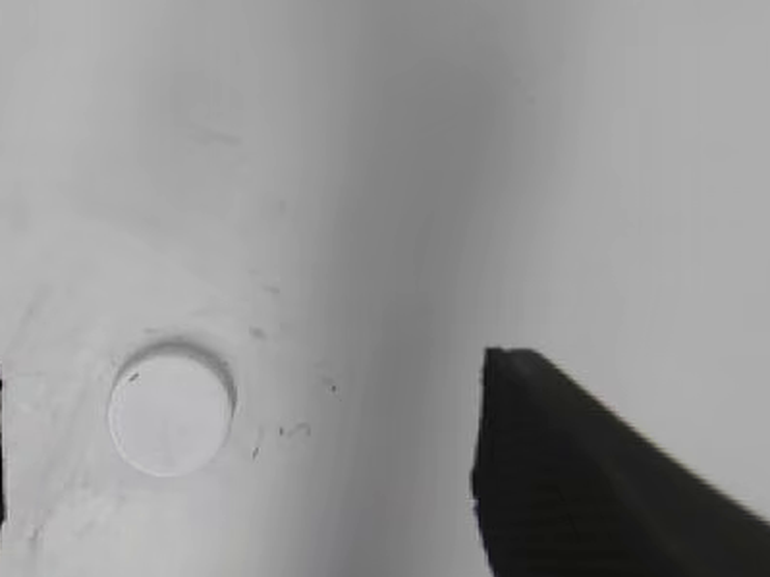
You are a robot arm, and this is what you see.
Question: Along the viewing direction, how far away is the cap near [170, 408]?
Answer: 303 mm

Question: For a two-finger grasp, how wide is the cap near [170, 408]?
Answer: 40 mm

